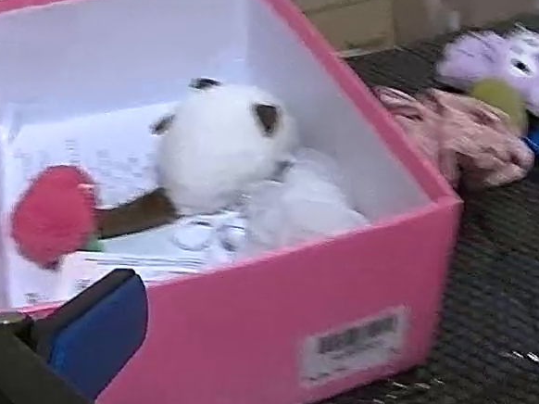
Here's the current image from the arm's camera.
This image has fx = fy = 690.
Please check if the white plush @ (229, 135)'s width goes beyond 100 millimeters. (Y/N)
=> N
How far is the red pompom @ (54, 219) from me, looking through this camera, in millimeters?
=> 347 millimeters
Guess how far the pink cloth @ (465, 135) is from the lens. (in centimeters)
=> 41.3 centimeters
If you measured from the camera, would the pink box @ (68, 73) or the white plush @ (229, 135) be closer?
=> the white plush
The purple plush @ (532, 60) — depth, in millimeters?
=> 516 millimeters
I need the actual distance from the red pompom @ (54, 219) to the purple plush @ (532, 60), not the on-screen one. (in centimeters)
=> 35.8 centimeters
